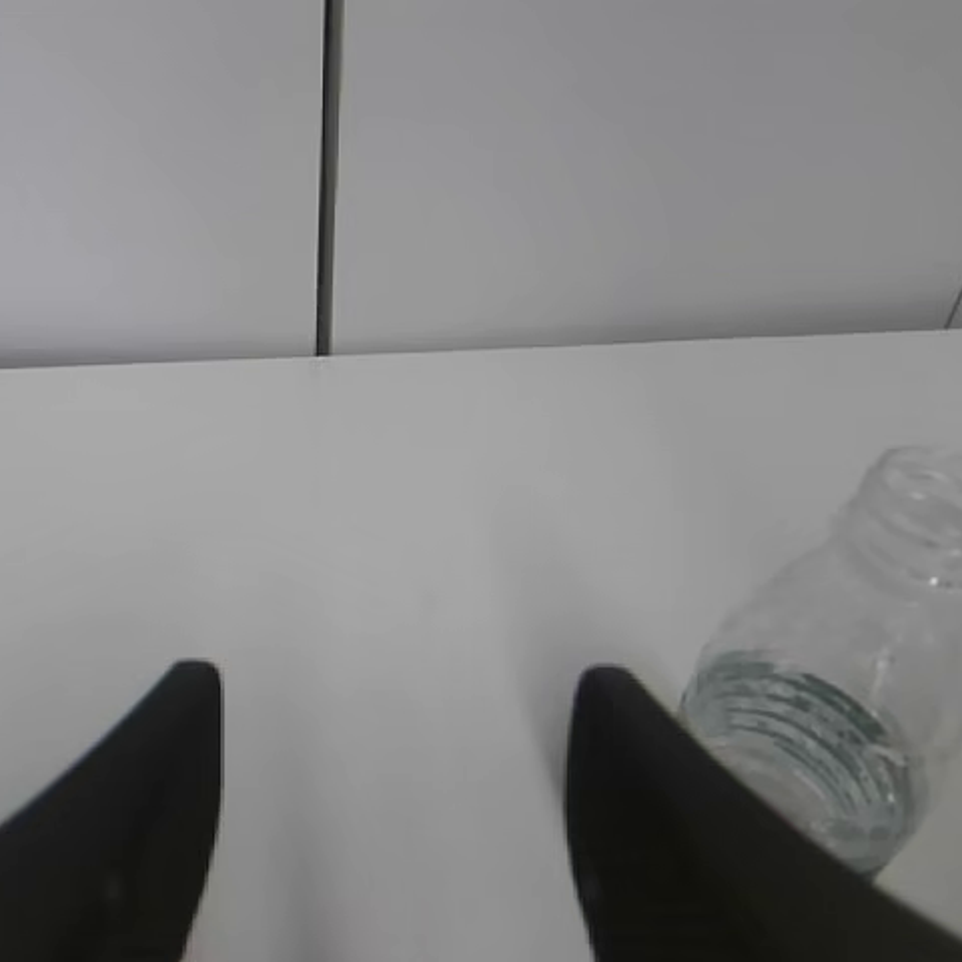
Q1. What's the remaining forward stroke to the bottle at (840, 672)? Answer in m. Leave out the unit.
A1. 0.082

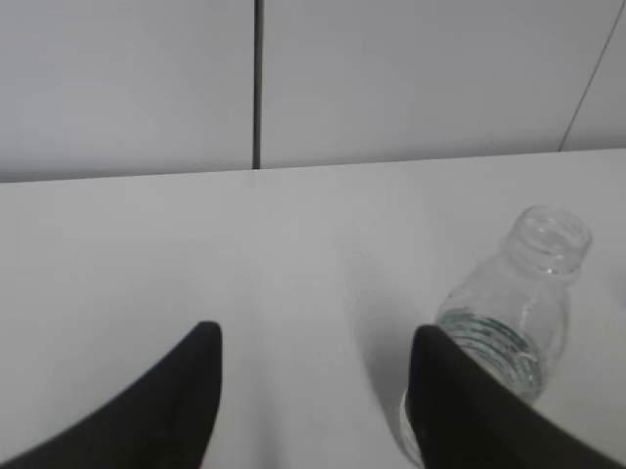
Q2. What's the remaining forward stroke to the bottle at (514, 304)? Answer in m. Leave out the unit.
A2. 0.082

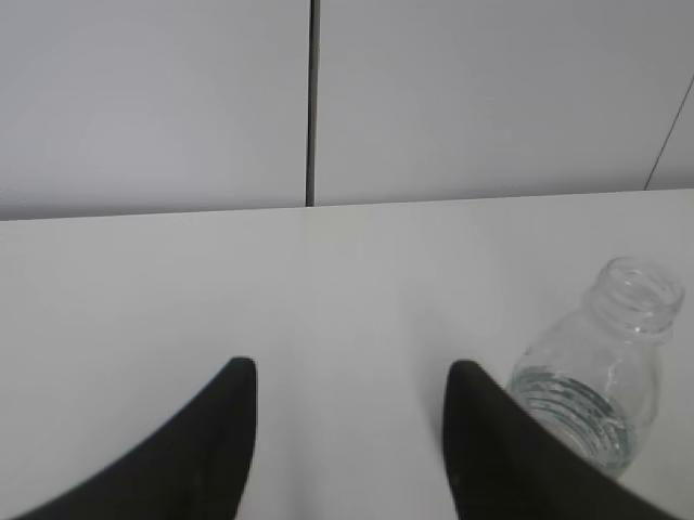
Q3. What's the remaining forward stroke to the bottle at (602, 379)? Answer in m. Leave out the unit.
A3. 0.079

